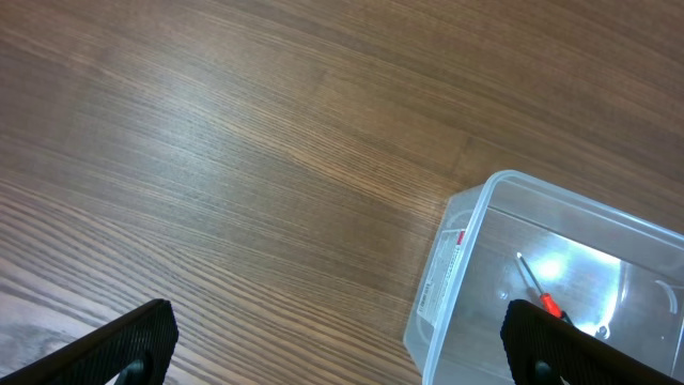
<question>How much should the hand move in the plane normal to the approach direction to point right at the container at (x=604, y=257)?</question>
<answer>Shift 283 mm right and 153 mm down.</answer>
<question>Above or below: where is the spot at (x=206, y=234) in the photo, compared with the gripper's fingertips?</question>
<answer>The spot at (x=206, y=234) appears above the gripper's fingertips in the photo.</answer>
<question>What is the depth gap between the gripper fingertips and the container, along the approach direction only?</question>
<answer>233 mm forward.</answer>
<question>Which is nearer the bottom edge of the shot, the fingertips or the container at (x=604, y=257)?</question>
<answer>The fingertips are closer to the bottom edge than the container at (x=604, y=257).</answer>
